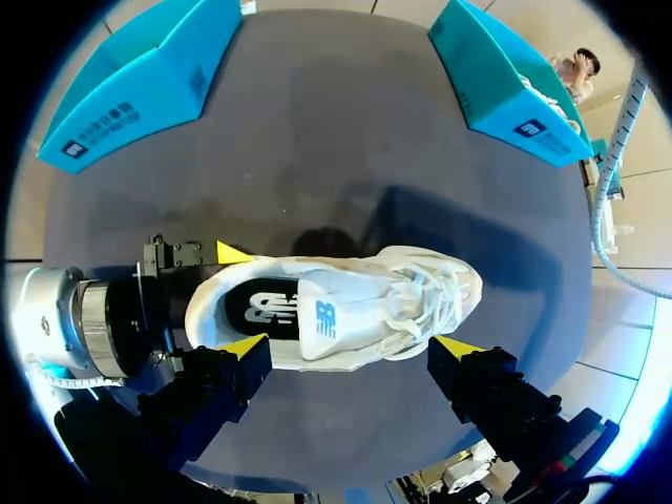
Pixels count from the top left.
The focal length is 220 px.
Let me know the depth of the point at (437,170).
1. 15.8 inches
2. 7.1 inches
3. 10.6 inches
3. 10.6 inches
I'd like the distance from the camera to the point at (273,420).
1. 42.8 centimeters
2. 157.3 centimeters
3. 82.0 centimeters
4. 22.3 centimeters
4. 22.3 centimeters
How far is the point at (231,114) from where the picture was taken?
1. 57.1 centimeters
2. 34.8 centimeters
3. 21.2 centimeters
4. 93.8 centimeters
3. 21.2 centimeters
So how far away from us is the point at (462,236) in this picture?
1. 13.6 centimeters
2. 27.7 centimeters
2. 27.7 centimeters
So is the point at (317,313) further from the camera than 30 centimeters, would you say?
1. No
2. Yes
1. No
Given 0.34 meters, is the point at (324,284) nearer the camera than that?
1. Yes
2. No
1. Yes
